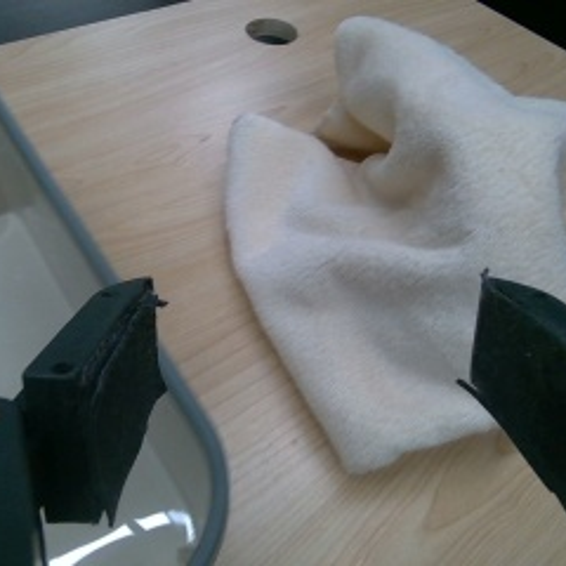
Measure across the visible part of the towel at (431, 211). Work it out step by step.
Real size ~ 20.0 cm
Edge pixels: (278, 352), (553, 101)
Size in pixels = sqrt((553 - 278)**2 + (352 - 101)**2) = 372 px
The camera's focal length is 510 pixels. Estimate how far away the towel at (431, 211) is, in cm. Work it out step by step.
Distance from the camera = focal length * real size / size in pixels = 510 * 20.0 / 372 = 27.4 cm
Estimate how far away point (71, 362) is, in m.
0.070
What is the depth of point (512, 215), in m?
0.240
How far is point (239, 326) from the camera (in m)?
0.277
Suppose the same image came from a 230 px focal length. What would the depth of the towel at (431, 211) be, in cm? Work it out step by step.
Distance from the camera = focal length * real size / size in pixels = 230 * 20.0 / 372 = 12.4 cm
